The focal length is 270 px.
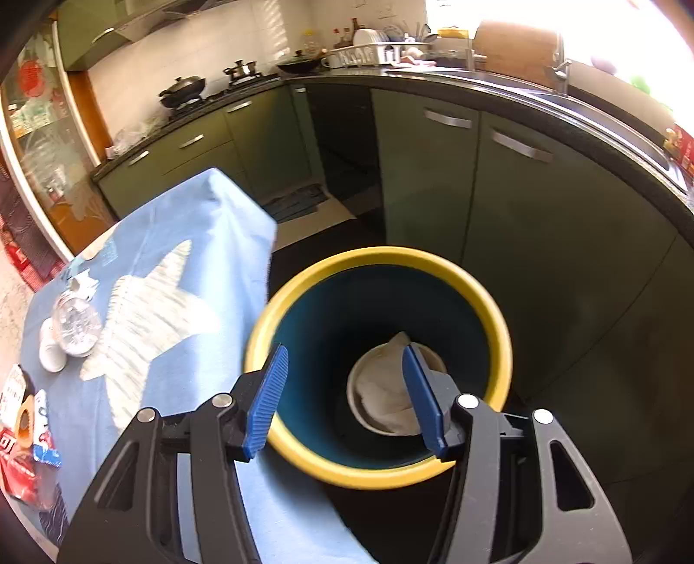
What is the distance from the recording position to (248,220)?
39.4 centimetres

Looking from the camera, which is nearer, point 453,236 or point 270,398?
point 270,398

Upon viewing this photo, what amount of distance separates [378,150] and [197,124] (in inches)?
42.21

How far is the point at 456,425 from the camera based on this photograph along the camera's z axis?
0.225 feet

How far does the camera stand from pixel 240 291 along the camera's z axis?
29.0 cm

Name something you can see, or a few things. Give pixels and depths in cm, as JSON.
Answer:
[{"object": "yellow-rimmed bin", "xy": [382, 260], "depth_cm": 28.9}, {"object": "white paper cup", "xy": [382, 399], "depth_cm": 31.7}]

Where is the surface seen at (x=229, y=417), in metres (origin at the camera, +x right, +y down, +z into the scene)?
(-0.036, 0.041, 0.070)

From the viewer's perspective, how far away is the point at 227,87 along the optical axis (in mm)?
1327

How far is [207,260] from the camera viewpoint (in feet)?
0.847

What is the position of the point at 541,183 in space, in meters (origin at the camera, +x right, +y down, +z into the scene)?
(0.335, -0.172, 0.339)

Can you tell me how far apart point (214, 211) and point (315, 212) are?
1.250 metres

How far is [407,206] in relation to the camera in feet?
2.696

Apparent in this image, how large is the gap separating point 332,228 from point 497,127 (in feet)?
3.544

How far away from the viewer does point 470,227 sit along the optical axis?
58.3cm

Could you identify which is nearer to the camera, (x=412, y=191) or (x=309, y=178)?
(x=412, y=191)

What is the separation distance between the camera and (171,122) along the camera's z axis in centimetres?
106.9

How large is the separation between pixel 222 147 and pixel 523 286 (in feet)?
5.105

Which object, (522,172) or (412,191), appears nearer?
(522,172)
